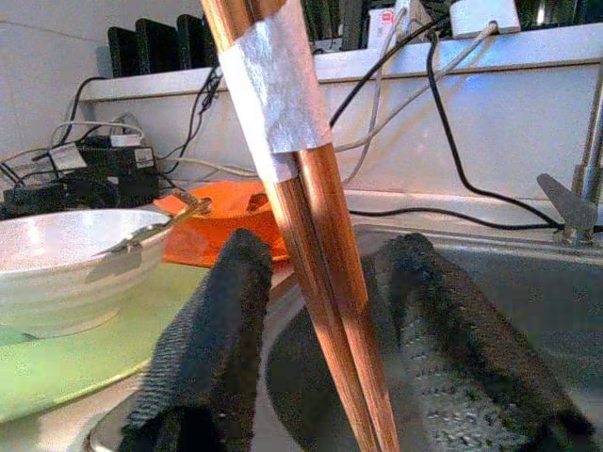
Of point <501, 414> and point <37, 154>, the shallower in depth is point <501, 414>.
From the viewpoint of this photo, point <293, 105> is 7 cm away.
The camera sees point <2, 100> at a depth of 67 cm.
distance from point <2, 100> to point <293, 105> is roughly 82 cm
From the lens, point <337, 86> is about 55 cm away.
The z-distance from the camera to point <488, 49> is 44 cm.
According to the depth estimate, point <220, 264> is 9 cm from the camera.
